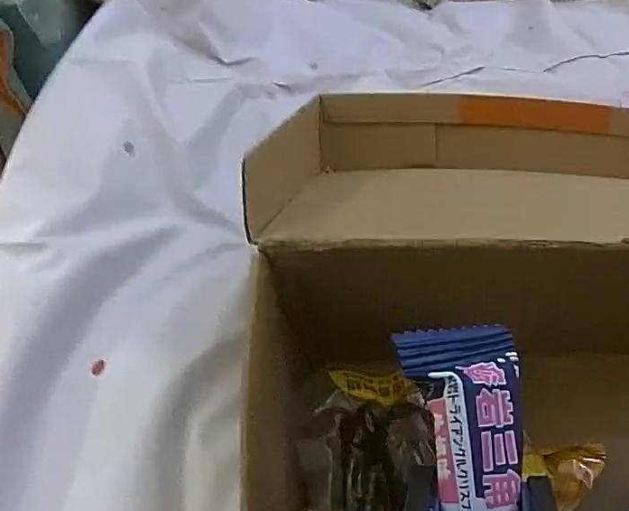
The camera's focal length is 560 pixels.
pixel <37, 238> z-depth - 341 mm
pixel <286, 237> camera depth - 178 mm
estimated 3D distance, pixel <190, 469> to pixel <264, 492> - 133 mm
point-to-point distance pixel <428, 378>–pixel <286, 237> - 83 mm
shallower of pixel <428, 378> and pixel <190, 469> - pixel <428, 378>
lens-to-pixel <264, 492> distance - 156 mm
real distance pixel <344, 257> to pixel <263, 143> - 58 mm
